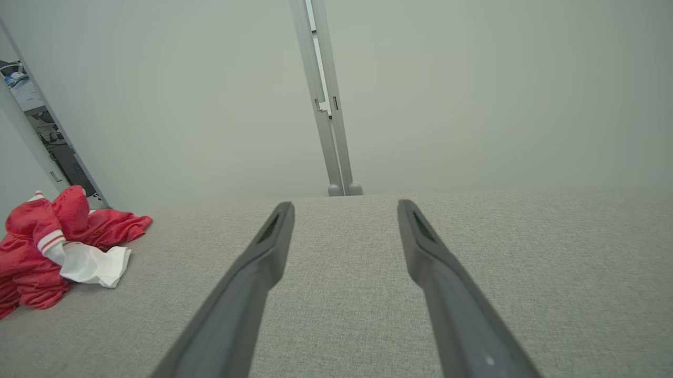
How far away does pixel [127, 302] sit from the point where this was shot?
approx. 31.0 cm
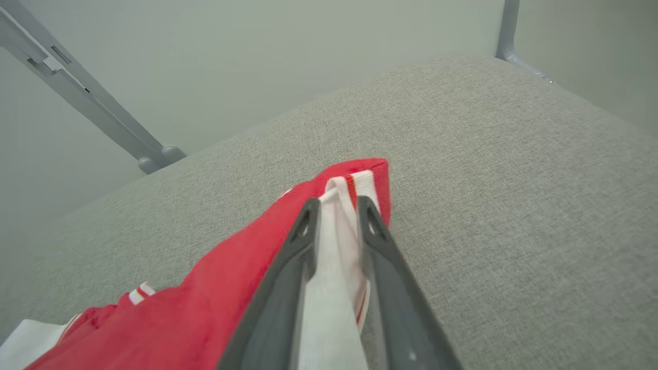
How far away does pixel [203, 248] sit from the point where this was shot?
approx. 19.9 cm
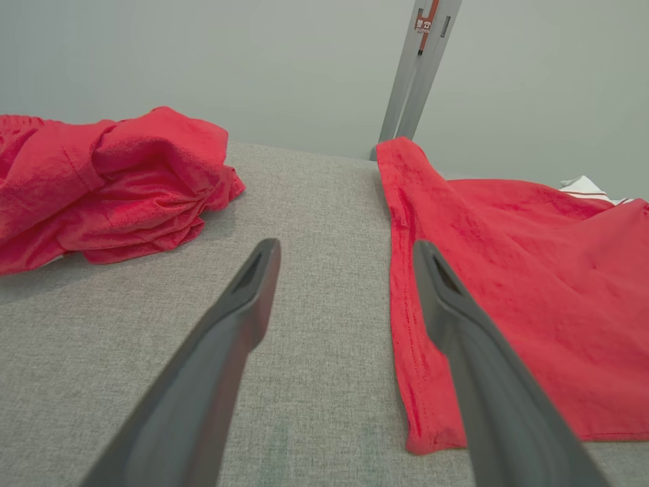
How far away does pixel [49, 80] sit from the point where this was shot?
approx. 61.4 cm
